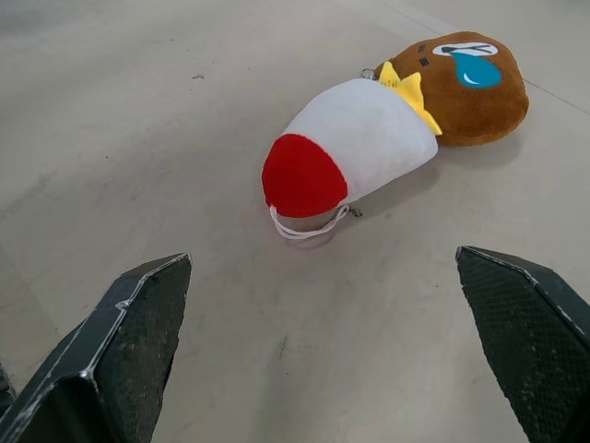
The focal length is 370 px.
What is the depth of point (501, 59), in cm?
21.4
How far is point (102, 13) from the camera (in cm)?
30.4
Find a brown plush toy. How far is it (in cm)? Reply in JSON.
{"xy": [472, 85], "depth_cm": 20.5}
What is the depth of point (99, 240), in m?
0.185
